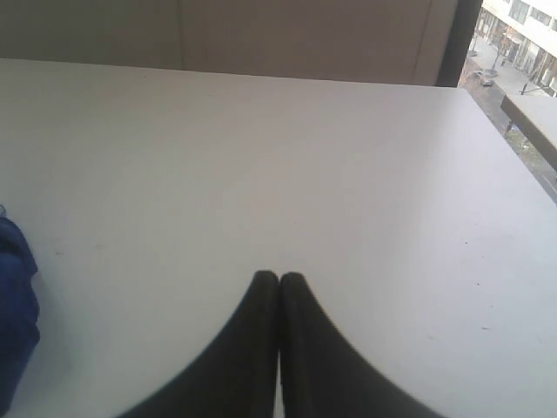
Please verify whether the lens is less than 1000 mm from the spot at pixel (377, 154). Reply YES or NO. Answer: YES.
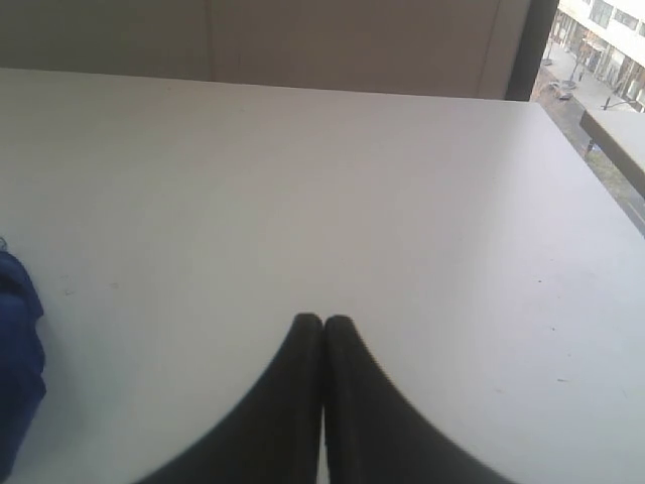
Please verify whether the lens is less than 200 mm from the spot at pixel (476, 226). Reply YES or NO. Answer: NO.
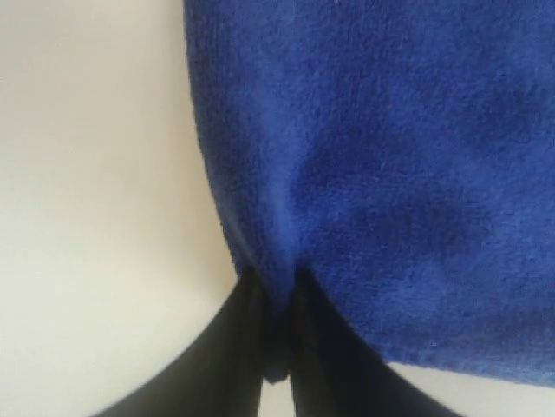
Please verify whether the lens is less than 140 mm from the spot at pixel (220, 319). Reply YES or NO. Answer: YES.
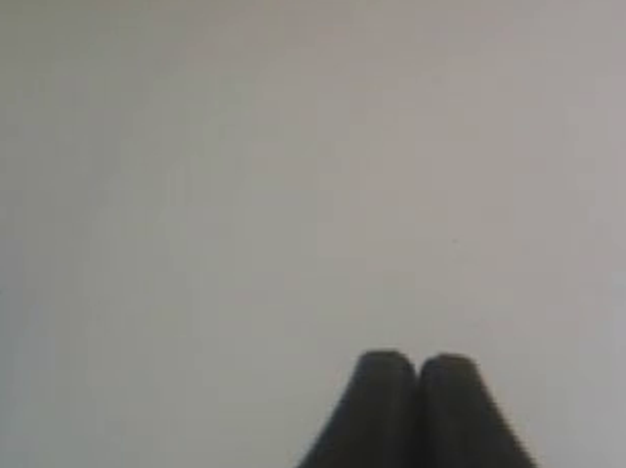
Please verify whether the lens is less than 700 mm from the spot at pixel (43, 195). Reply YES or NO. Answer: YES.
